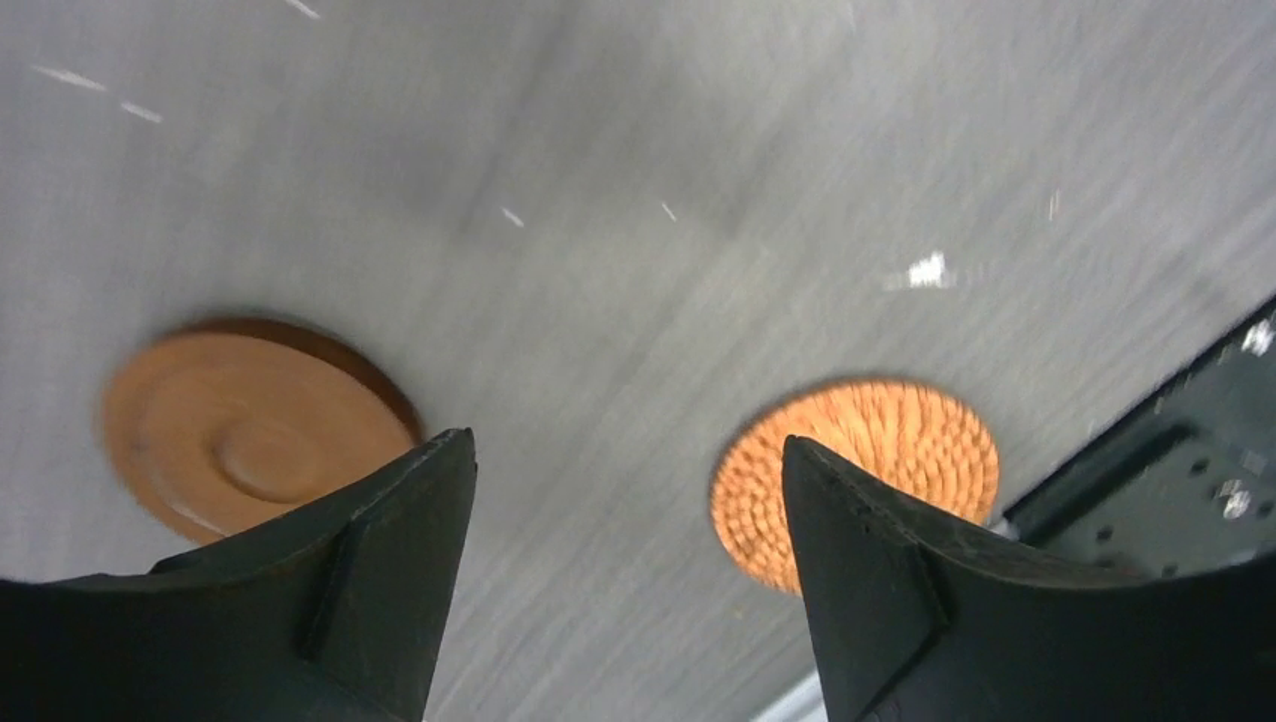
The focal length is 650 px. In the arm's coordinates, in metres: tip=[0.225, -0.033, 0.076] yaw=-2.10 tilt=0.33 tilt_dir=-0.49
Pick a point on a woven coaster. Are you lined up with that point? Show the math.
Woven coaster: pixel (912, 441)
Going straight down, the gripper lands at: (632, 311)
Gap right in the picture ≈ 0.099 m
Gap up in the picture ≈ -0.051 m
Picture right, in the arm's axes = (cos(yaw), sin(yaw)) = (cos(-2.10), sin(-2.10)) = (-0.505, -0.863)
Picture up, in the arm's axes = (-sin(yaw), cos(yaw)) = (0.863, -0.505)
Move = gap right · picture right + gap up · picture up = 0.099 · (-0.505, -0.863) + (-0.051) · (0.863, -0.505) = (-0.094, -0.060) m
New position = tip + move = (0.225, -0.033) + (-0.094, -0.060) = (0.131, -0.093) m
Length of the move = √((-0.094)² + (-0.060)²) = 0.112 m
Lined up (within 0.02 m)? 0.112 ≥ 0.02, so no
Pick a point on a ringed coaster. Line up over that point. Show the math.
Ringed coaster: pixel (243, 436)
Going straight down, the gripper lands at: (632, 311)
Gap right in the picture ≈ -0.136 m
Gap up in the picture ≈ -0.045 m
Picture right, in the arm's axes = (cos(yaw), sin(yaw)) = (cos(-2.10), sin(-2.10)) = (-0.505, -0.863)
Picture up, in the arm's axes = (-sin(yaw), cos(yaw)) = (0.863, -0.505)
Move = gap right · picture right + gap up · picture up = -0.136 · (-0.505, -0.863) + (-0.045) · (0.863, -0.505) = (0.030, 0.140) m
New position = tip + move = (0.225, -0.033) + (0.030, 0.140) = (0.255, 0.107) m
Length of the move = √(0.030² + 0.140²) = 0.143 m
Already lined up (within 0.02 m)? 0.143 ≥ 0.02, so no
